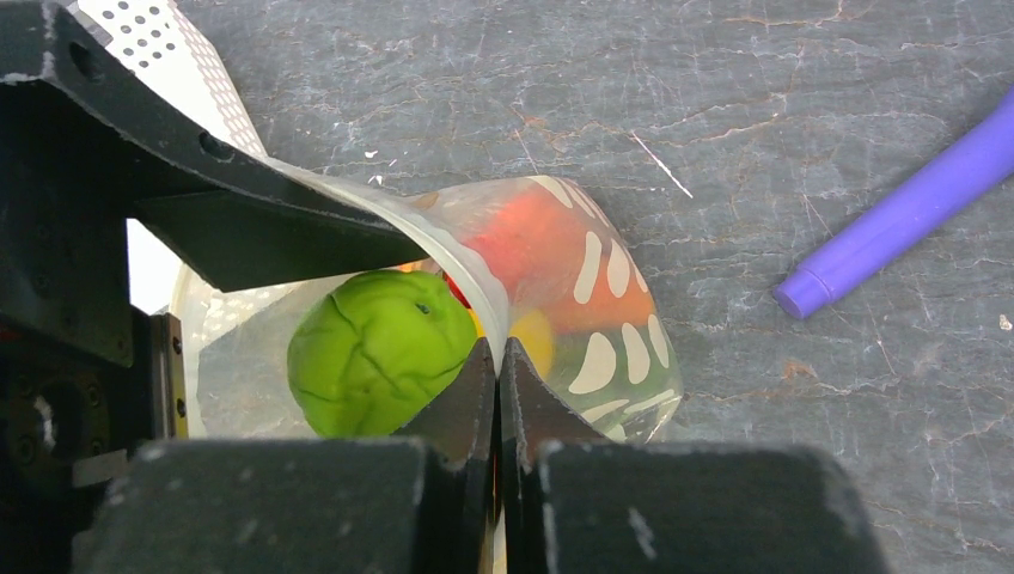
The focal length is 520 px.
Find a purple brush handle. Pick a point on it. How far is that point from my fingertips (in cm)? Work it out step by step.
Where the fingertips would meet: pixel (498, 347), depth ≈ 15.0 cm
Purple brush handle: pixel (973, 166), depth ≈ 30.6 cm
Ahead = object depth − fingertip depth = 30.6 − 15.0 = 15.6 cm
Right of the fingertips ≈ 28.2 cm
Down from the fingertips ≈ -9.0 cm
Distance = √(ahead² + right² + down²) = √(15.6² + 28.2² + (-9.0)²) = 33.5 cm
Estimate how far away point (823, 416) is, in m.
0.318
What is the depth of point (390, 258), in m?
0.178
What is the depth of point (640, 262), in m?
0.362
